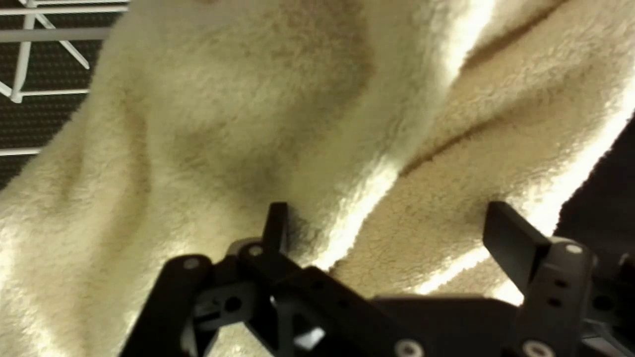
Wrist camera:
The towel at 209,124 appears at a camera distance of 6 inches.
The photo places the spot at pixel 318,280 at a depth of 4 inches.
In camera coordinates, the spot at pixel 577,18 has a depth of 5 inches.
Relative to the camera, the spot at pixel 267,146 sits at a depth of 6 inches.
